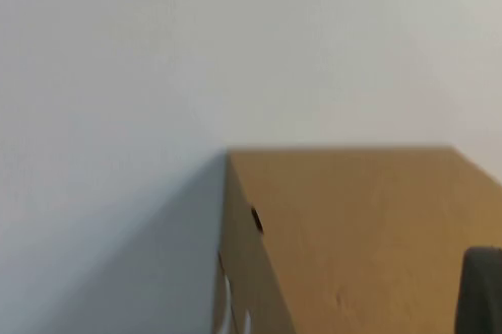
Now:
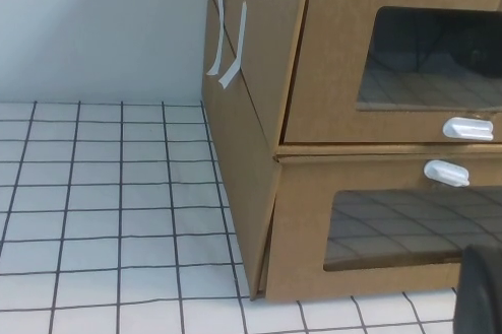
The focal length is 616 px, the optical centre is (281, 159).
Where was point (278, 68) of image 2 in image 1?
out of view
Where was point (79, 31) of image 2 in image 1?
[95, 295]
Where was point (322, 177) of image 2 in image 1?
out of view
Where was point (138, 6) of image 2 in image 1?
[151, 269]
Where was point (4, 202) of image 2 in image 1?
out of view
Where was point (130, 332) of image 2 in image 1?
out of view
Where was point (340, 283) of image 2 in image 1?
out of view
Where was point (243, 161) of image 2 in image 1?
out of view
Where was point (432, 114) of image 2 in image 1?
out of view
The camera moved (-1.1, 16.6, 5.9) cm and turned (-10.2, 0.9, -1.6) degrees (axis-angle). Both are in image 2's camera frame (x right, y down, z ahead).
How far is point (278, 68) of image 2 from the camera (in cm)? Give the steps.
Same point in image 1: out of view, so can't triangulate
Estimated depth: about 40.9 cm
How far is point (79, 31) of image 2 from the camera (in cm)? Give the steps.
Same point in image 1: (95, 295)
Lens distortion: small
Corrected for the turn = (95, 295) rotated by (10.2, -0.9, 1.6) degrees = (86, 178)
Disparity in y = 178 - 31 = 147 px
Pixels from centre = 178 - 159 = 19 px
Depth = (focal length * move down - pixels from centre * move ahead) / disparity = (616 * 16.6 - 19 * 5.9) / 147 = (10225.6 - 112.1) / 147 = 10113.5 / 147 = 68.8 cm
